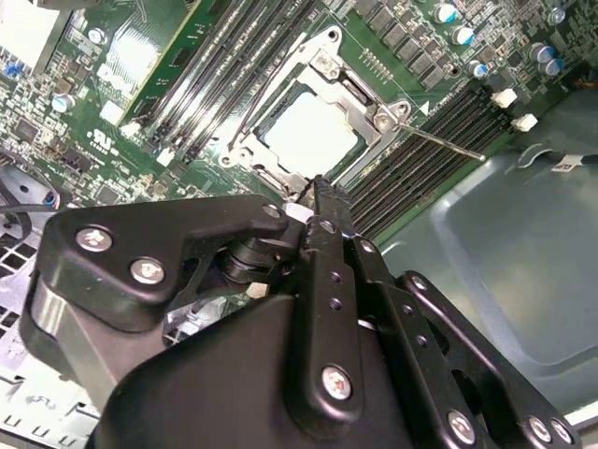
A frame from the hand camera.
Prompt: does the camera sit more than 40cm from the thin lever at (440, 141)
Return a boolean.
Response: False

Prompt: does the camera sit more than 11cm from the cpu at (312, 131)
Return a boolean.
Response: True

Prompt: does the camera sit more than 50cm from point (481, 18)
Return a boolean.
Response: False

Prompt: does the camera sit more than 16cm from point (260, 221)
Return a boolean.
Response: False

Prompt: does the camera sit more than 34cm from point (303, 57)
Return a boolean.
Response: False

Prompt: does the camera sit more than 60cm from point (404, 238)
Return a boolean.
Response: False

